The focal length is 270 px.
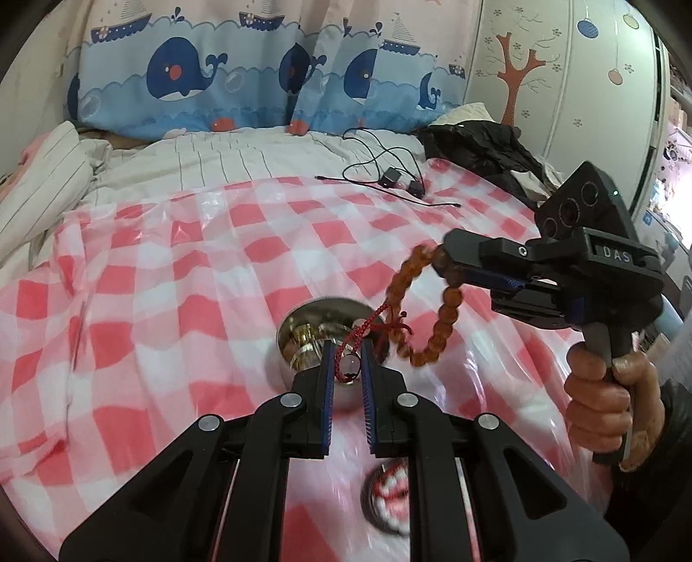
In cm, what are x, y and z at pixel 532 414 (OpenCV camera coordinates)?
(20.0, 14.1, 20.5)

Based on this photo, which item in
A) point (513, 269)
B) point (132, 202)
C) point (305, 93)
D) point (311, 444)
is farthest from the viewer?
point (305, 93)

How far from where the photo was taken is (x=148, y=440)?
0.130 meters

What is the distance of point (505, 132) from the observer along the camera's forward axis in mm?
679

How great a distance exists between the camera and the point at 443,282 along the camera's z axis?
1.115 feet

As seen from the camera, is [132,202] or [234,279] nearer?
[234,279]

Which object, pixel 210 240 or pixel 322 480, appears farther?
pixel 210 240

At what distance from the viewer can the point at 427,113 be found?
1.018 metres

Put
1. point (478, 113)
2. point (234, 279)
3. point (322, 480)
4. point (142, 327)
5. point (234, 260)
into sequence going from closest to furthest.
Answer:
point (322, 480) < point (142, 327) < point (234, 279) < point (234, 260) < point (478, 113)

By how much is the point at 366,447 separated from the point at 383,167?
731mm

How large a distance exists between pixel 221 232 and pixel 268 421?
379mm

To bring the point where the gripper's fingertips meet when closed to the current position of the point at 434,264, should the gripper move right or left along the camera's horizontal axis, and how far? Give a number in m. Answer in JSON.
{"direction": "right", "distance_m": 0.046}

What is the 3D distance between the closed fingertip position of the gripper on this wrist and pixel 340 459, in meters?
0.105

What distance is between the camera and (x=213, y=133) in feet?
2.305

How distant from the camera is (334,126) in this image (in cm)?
81.6

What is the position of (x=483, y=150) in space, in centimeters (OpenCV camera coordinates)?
(43.2, -40.9, 67.5)

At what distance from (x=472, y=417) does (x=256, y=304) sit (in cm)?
25.3

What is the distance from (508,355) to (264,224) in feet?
1.306

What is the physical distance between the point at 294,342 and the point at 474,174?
738 mm

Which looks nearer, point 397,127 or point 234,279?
point 234,279

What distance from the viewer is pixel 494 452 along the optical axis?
52mm

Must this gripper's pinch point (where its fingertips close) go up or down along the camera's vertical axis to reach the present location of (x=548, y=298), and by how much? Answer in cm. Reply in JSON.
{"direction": "up", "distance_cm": 2.4}

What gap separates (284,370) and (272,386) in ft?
0.104

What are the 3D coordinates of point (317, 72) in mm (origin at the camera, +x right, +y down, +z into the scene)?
(-88, -688, 675)

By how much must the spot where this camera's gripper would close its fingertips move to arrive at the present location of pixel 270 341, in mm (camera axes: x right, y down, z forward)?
(-74, 24, 125)

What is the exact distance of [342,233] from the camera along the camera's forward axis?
414 millimetres

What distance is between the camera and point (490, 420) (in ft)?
0.210
